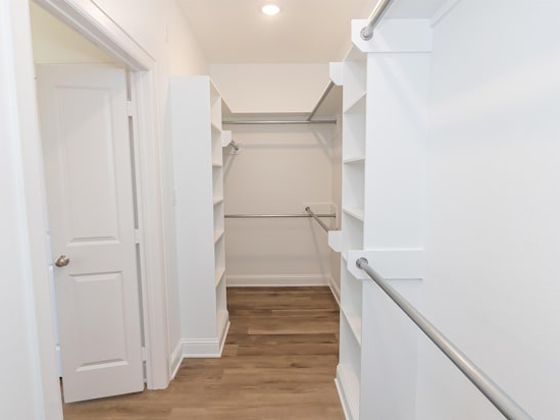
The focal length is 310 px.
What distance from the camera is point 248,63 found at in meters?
3.64

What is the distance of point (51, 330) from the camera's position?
990mm

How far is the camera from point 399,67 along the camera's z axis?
143cm

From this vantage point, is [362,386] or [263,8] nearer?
[362,386]

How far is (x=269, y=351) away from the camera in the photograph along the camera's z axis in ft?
8.23

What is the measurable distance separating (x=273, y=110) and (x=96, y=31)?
8.04 ft

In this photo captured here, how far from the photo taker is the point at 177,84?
221 centimetres

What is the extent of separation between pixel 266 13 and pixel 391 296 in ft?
7.85

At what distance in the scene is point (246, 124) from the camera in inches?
151

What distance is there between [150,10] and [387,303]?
7.12 feet

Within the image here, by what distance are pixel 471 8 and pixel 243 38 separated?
2309 mm

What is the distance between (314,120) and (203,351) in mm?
2795

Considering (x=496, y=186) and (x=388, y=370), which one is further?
(x=388, y=370)

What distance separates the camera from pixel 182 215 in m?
2.32

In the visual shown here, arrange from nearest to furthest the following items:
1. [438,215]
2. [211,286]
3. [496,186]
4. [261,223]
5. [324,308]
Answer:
[496,186], [438,215], [211,286], [324,308], [261,223]

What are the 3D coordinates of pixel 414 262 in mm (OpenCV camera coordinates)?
(656, 257, 1500)

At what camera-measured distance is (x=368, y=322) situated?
153cm

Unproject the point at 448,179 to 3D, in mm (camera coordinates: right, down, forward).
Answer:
(713, -128, 1304)

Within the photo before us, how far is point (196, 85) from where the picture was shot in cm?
222

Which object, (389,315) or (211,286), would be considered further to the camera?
(211,286)

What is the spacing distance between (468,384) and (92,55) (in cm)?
269

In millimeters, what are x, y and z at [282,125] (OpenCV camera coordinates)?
(23, -1055, 3842)

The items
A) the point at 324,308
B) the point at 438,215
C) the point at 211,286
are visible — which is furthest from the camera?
the point at 324,308
